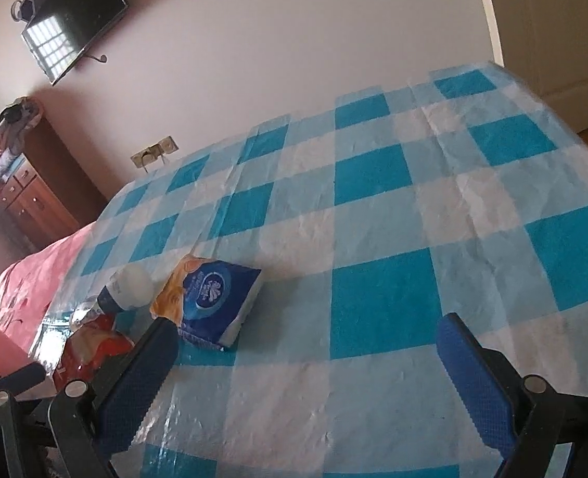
**checking depth order, point x=44, y=285 or the blue-and-orange plastic tissue pack at x=209, y=302 nearer the camera?**
The blue-and-orange plastic tissue pack at x=209, y=302

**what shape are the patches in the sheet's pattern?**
They are roughly square or rectangular blocks, like a checkerboard.

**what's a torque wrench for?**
It tightens a bolt or nut to a set torque so it isn't too loose or too tight.

**What distance separates point x=508, y=115 from the camera?**
8.1 inches

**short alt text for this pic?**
Gripper fingers over a blue and white checked sheet with a few small items on the left.

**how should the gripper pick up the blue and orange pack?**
Close gently on its sides, since the pack looks soft and could get squashed.

**How far off is point x=214, y=425 from whoever took this picture?**
5.8 inches

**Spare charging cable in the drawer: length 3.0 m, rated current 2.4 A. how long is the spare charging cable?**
The spare charging cable is 3.0 m long.

